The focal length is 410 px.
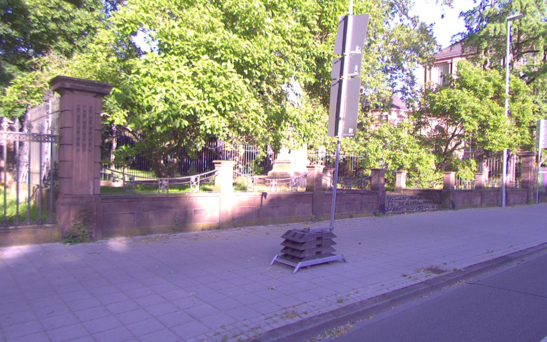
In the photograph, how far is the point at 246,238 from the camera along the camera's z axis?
25.8ft

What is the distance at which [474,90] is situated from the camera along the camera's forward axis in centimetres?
1945

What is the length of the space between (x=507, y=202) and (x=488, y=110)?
4.75 m

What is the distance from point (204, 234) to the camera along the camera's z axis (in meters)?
8.16

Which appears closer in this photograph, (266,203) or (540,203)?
(266,203)

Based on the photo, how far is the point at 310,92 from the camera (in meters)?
11.8

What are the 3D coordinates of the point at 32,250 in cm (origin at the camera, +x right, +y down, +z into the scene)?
(-369, 116, 620)

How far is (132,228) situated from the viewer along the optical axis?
775 cm

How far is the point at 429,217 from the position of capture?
1264 centimetres

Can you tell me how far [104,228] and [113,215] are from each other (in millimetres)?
261

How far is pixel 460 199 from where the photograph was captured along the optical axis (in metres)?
16.5

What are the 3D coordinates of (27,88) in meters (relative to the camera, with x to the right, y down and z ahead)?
(-6.49, -2.10, 10.81)

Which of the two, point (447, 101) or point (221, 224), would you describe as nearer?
point (221, 224)

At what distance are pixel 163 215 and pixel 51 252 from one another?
7.70 ft

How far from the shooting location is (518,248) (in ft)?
26.4

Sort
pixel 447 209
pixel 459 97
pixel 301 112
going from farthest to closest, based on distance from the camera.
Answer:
pixel 459 97 > pixel 447 209 > pixel 301 112

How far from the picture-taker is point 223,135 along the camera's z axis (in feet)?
25.5

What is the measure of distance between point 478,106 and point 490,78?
10.1 ft

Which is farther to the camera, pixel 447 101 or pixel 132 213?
pixel 447 101

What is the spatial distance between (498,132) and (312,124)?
11992 millimetres

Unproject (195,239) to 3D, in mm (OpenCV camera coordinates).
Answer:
(-1459, 1238, 7596)

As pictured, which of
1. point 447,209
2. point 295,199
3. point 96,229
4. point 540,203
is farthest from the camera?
point 540,203

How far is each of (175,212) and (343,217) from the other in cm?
515
